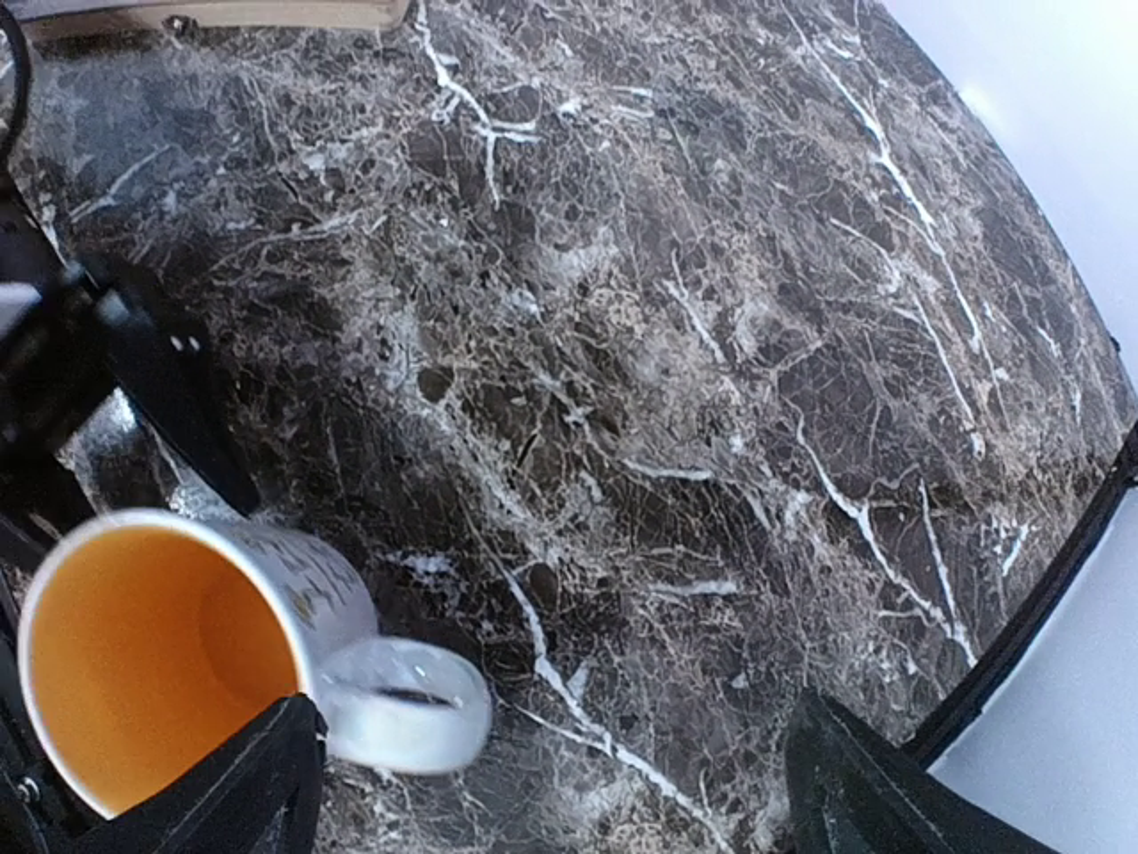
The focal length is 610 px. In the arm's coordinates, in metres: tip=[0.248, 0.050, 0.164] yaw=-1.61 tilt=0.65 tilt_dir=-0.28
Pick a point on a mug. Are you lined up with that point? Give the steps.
Mug: at (132, 588)
Spot straight below the gripper: (490, 620)
Error right in the picture: about -0.115 m
Error up in the picture: about 0.015 m
Picture right, in the arm's axes = (cos(yaw), sin(yaw)) = (cos(-1.61), sin(-1.61)) = (-0.039, -0.999)
Picture up, in the arm's axes = (-sin(yaw), cos(yaw)) = (0.999, -0.039)
Move = error right * picture right + error up * picture up = -0.115 * (-0.039, -0.999) + 0.015 * (0.999, -0.039) = (0.019, 0.114) m
Goal = tip + move = (0.248, 0.050) + (0.019, 0.114) = (0.267, 0.164) m
Length of the move = sqrt(0.019^2 + 0.114^2) = 0.116 m
Lined up (within 0.02 m)? 0.116 >= 0.02, so no
